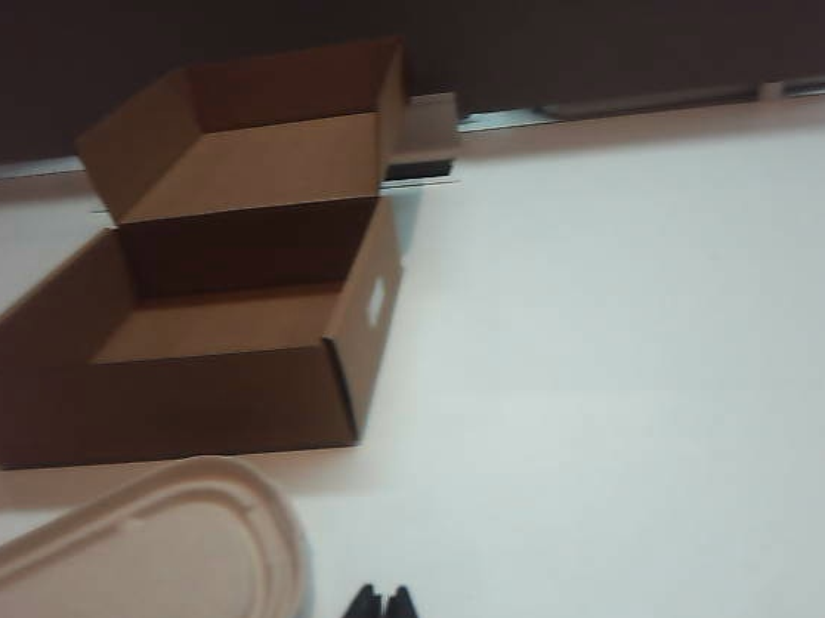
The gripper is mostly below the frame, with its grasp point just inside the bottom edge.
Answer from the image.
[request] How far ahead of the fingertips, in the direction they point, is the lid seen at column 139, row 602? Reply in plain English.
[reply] Around 11.6 cm to go.
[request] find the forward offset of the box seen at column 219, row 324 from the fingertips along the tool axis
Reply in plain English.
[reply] 33.8 cm ahead.
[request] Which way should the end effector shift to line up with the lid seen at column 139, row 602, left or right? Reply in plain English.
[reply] Confirmed: left.
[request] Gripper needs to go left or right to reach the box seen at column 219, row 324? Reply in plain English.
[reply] For the box seen at column 219, row 324, it's left.
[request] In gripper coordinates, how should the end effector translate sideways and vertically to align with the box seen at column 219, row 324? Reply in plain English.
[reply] Go 15.6 cm left and 14.3 cm down.
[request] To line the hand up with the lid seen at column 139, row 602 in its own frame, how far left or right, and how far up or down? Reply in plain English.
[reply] You'd move 11.9 cm left and 14.8 cm down.
